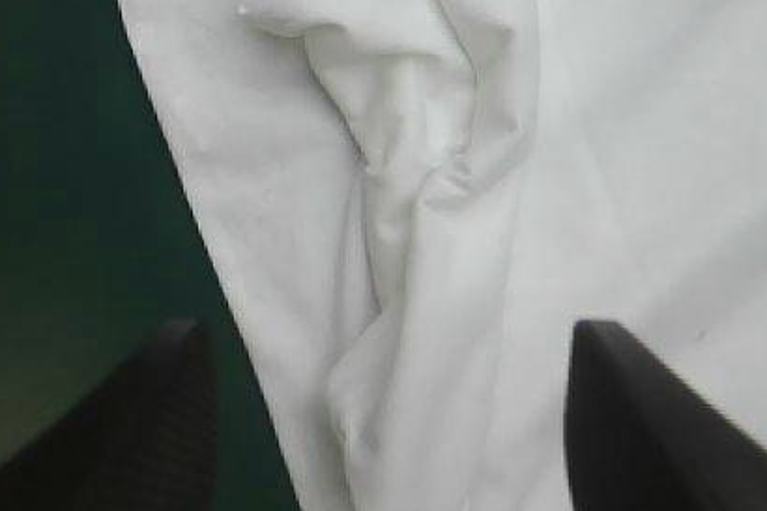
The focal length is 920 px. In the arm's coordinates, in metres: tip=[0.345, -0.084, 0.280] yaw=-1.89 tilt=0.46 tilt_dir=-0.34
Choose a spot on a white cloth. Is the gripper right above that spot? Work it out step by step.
White cloth: pixel (635, 6)
Going straight down, the gripper lands at: (390, 294)
Gap right in the picture ≈ 0.090 m
Gap up in the picture ≈ 0.097 m
Picture right, in the arm's axes = (cos(yaw), sin(yaw)) = (cos(-1.89), sin(-1.89)) = (-0.314, -0.949)
Picture up, in the arm's axes = (-sin(yaw), cos(yaw)) = (0.949, -0.314)
Move = gap right × picture right + gap up × picture up = 0.090 × (-0.314, -0.949) + 0.097 × (0.949, -0.314) = (0.064, -0.116) m
Target = tip + move = (0.345, -0.084) + (0.064, -0.116) = (0.409, -0.200) m
Length of the move = √(0.064² + (-0.116)²) = 0.132 m
Lined up (within 0.02 m)? 0.132 ≥ 0.02, so no
